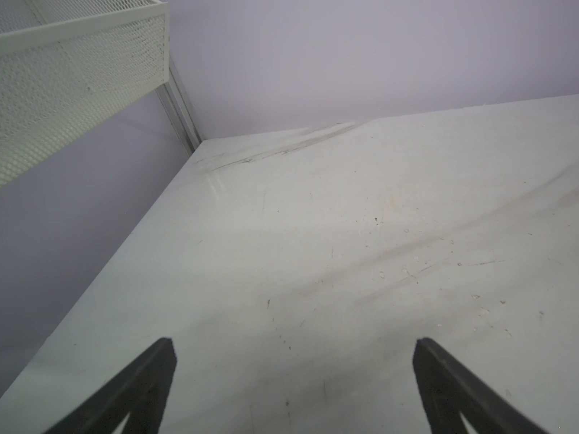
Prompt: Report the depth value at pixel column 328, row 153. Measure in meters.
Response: 0.35 meters

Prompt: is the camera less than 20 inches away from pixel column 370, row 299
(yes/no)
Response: Yes

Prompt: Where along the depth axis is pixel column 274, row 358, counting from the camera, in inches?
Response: 7 inches

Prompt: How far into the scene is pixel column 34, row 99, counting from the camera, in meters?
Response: 0.14 meters

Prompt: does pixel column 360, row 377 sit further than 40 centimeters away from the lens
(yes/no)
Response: No

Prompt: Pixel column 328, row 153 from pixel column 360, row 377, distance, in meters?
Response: 0.26 meters

